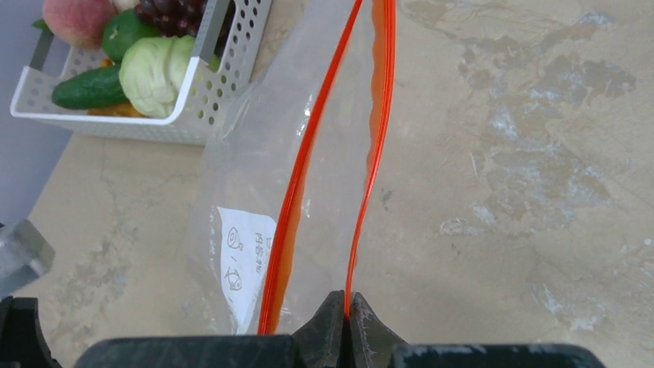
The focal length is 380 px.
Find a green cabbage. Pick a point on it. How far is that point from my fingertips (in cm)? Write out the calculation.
Where the fingertips would meet: pixel (346, 298), depth ≈ 14.6 cm
Green cabbage: pixel (157, 57), depth ≈ 34.8 cm
Ahead = object depth − fingertip depth = 34.8 − 14.6 = 20.2 cm
Right of the fingertips ≈ -17.6 cm
Down from the fingertips ≈ -17.0 cm
Distance = √(ahead² + right² + down²) = √(20.2² + (-17.6)² + (-17.0)²) = 31.7 cm
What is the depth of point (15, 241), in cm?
17.0
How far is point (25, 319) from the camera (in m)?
0.23
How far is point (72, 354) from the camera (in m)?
0.44
